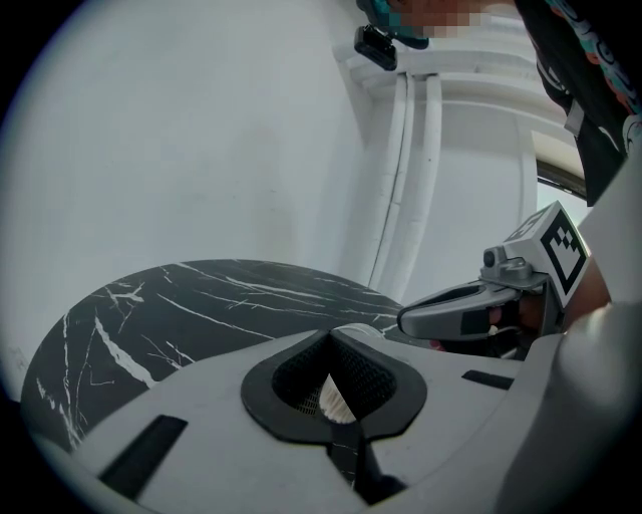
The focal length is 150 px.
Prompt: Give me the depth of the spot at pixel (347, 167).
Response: 81.3 centimetres.

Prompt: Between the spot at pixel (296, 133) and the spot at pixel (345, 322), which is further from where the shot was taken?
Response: The spot at pixel (296, 133).

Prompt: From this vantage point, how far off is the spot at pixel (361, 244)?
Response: 86.9 centimetres.

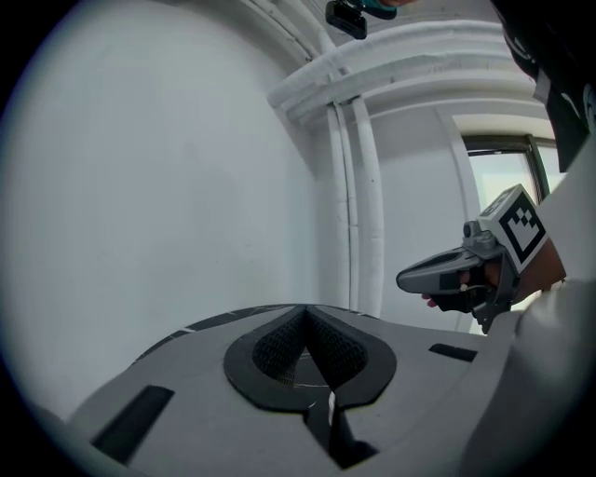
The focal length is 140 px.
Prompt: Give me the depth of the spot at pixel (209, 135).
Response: 45.5 centimetres.

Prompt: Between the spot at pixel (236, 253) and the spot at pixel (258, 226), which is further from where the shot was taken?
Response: The spot at pixel (258, 226).

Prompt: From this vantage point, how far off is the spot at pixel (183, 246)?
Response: 41.5 centimetres.

